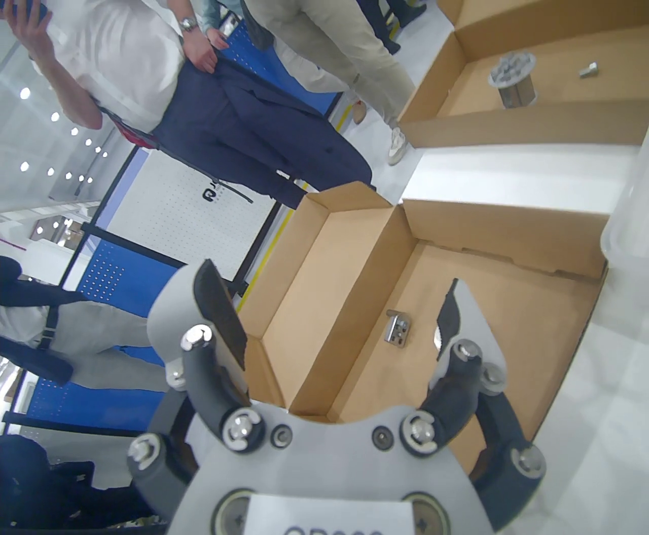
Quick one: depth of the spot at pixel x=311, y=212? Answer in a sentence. Seen from the camera, the spot at pixel x=311, y=212 lies at a depth of 505 mm.
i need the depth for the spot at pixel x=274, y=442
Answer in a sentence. Relative to the camera, the spot at pixel x=274, y=442 sits at a depth of 61 mm.
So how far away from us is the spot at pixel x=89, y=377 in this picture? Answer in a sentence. Judging by eye, the spot at pixel x=89, y=377 is 1188 mm from the camera.
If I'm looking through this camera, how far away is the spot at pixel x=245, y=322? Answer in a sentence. Along the camera's viewing axis, the spot at pixel x=245, y=322 is 485 mm out.
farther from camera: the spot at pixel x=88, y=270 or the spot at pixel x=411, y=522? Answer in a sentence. As for the spot at pixel x=88, y=270 and the spot at pixel x=411, y=522, the farther away is the spot at pixel x=88, y=270.
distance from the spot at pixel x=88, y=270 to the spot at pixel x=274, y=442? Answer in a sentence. A string stretched from the spot at pixel x=88, y=270 to the spot at pixel x=274, y=442 would measure 2400 mm.
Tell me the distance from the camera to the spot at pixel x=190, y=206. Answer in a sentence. The distance from the camera to the spot at pixel x=190, y=206 is 1945 mm.
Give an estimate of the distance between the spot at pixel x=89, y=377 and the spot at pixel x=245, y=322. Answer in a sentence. A string stretched from the spot at pixel x=89, y=377 to the spot at pixel x=245, y=322 would measure 1354 mm.
